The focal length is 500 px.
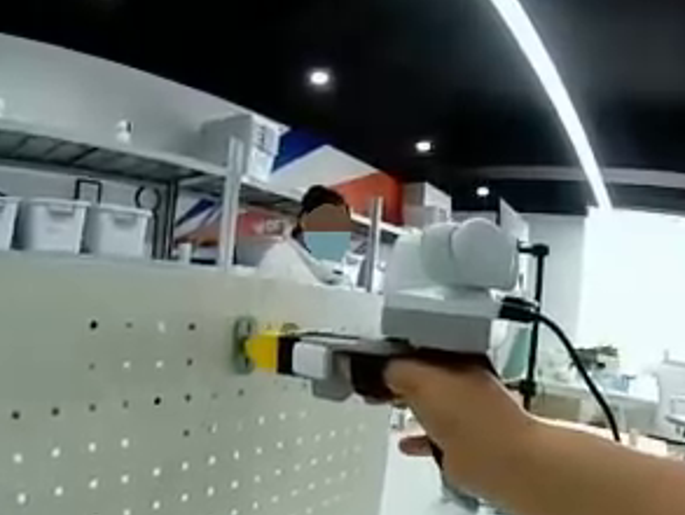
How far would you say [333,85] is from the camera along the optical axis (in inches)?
155.10

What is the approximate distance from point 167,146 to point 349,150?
203.9 centimetres

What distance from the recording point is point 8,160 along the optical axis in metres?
2.17

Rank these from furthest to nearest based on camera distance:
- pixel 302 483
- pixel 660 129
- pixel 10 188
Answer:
pixel 660 129
pixel 10 188
pixel 302 483

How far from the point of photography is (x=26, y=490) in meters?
0.22

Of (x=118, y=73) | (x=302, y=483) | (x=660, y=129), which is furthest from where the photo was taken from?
(x=660, y=129)

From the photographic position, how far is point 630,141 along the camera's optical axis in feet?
13.41

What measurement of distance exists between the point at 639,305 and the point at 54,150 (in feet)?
19.07

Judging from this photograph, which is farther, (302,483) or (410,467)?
(410,467)

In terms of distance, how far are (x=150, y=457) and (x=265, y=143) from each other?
2.93m

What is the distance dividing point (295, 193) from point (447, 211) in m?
2.82

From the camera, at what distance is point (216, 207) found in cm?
332.5

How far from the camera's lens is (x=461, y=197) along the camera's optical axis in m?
6.42

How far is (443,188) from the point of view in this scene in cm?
582.4

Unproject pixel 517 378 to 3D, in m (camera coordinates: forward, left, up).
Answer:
(2.115, -0.808, -0.516)

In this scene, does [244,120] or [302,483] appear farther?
[244,120]

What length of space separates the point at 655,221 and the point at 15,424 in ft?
20.89

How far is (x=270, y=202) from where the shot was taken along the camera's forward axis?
345.2 cm

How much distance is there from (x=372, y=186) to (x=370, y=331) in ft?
15.15

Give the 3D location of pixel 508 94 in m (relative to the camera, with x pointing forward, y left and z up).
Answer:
(3.867, -1.379, 1.424)

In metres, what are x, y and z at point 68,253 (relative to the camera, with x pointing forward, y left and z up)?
(1.965, 1.198, 0.070)

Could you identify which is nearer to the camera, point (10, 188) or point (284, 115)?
point (10, 188)

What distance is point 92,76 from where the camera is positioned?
2.62m
